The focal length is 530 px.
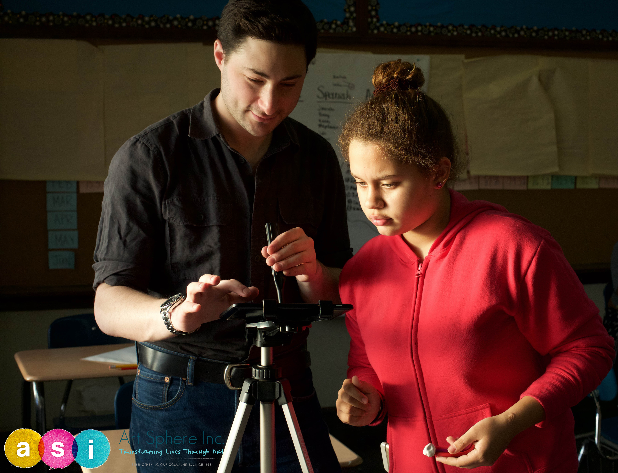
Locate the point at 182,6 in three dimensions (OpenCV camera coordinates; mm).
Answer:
(-687, -1245, 2885)

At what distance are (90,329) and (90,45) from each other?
58.4 inches

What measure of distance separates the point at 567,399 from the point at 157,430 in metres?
0.81

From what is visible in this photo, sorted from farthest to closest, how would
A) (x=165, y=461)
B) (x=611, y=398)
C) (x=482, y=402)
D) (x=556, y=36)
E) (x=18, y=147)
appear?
(x=556, y=36), (x=18, y=147), (x=611, y=398), (x=165, y=461), (x=482, y=402)

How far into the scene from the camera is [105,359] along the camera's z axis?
2.36 m

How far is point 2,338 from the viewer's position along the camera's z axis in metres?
2.86

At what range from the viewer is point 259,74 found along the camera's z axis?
43.1 inches

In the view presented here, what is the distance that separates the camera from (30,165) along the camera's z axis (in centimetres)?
278

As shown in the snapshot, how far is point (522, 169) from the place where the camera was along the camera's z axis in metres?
3.30

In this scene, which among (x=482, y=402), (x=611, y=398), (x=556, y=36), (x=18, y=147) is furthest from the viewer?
(x=556, y=36)

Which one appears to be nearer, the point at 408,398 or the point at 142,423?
the point at 408,398

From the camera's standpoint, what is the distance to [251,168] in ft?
4.04

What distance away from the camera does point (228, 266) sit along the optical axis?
3.85 ft

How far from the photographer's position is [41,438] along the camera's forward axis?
150cm

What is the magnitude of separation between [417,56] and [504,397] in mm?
2613

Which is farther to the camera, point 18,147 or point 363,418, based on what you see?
point 18,147

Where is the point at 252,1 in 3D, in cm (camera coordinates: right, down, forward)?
(-12, -48, 110)

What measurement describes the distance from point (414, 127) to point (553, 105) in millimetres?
2764

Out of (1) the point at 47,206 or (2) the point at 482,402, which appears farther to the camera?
(1) the point at 47,206

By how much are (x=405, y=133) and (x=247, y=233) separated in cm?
44

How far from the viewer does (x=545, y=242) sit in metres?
0.90

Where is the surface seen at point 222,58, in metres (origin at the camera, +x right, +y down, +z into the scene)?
(-0.19, -0.40, 1.19)

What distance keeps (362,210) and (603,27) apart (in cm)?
195
